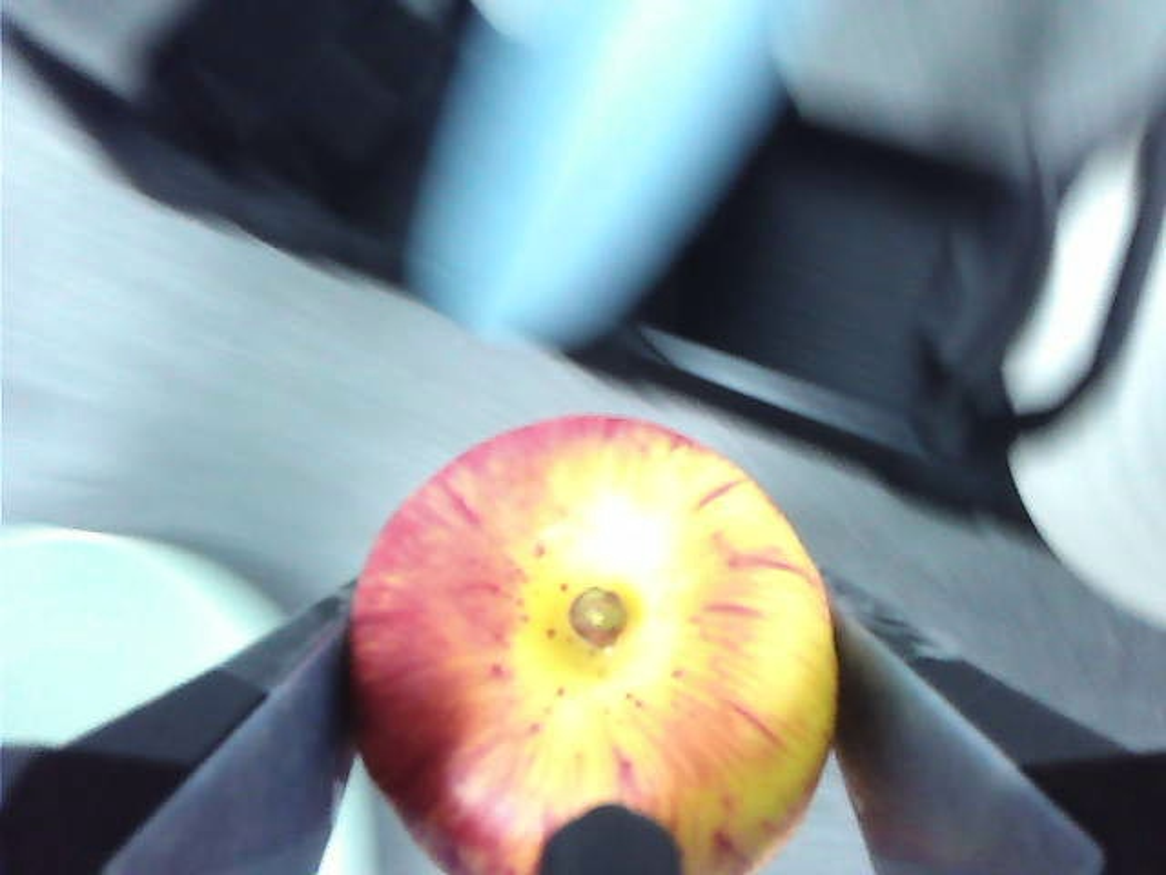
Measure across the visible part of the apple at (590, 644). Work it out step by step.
Physical size ≈ 6.2 cm
Opposite edges: (350, 646), (833, 642)
Apparent size = √((833 - 350)² + (646 - 642)²) = 483 px
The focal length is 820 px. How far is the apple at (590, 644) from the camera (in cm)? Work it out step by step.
Depth = focal length × physical size / apparent size = 820 × 6.2 / 483 = 10.5 cm
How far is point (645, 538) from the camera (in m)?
0.105
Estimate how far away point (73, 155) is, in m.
0.323
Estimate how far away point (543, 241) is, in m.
0.164
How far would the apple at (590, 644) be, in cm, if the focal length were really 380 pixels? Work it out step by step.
Depth = focal length × physical size / apparent size = 380 × 6.2 / 483 = 4.9 cm
